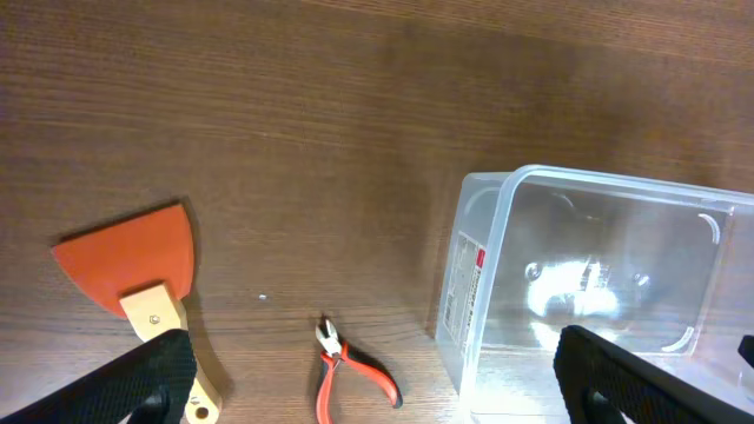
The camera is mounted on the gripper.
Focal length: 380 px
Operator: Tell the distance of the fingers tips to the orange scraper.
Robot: That's about 273 mm.
